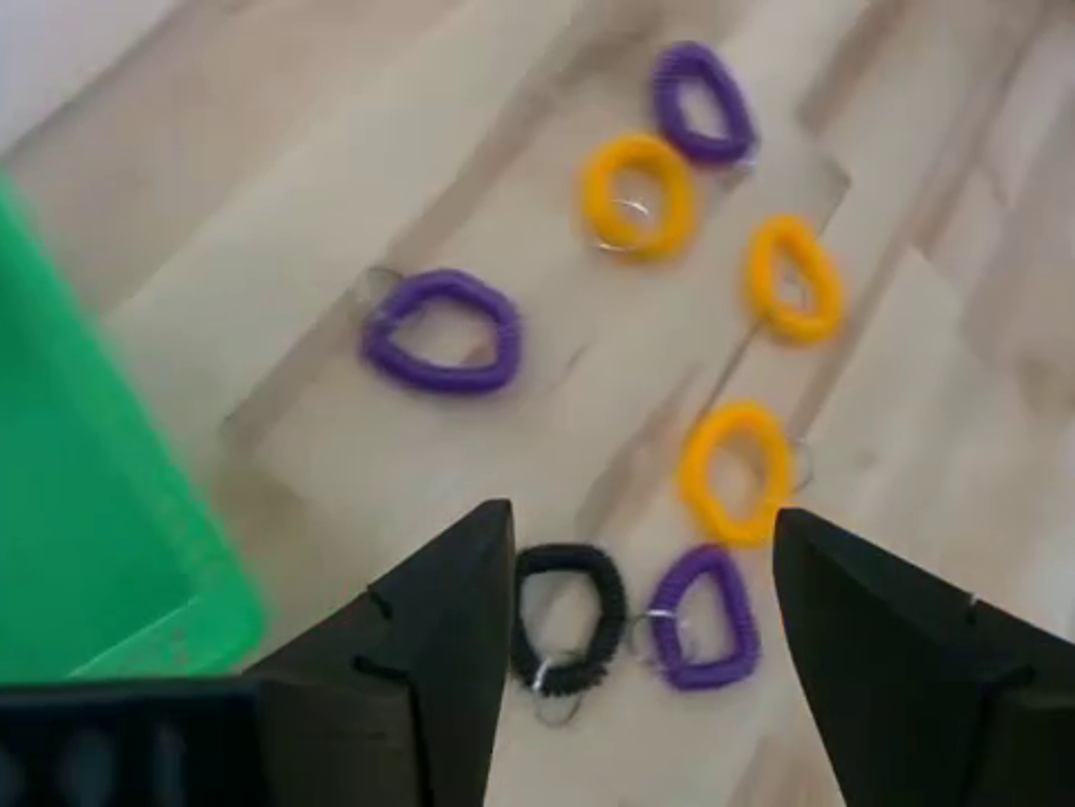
Query: Of the orange keychain at pixel (784, 236) and the purple spring keychain at pixel (444, 283), which one is farther from the camera?
Result: Between the purple spring keychain at pixel (444, 283) and the orange keychain at pixel (784, 236), the object deeper in the scene is the orange keychain.
Query: The purple spring keychain at pixel (444, 283) — how wide is it in reality? Round it.
Result: Measured across, the purple spring keychain at pixel (444, 283) comes to 0.05 m.
Query: Let me know the depth of the black spring keychain at pixel (561, 675). Round it.
Result: The camera's distance to the black spring keychain at pixel (561, 675) comes out to 0.25 m.
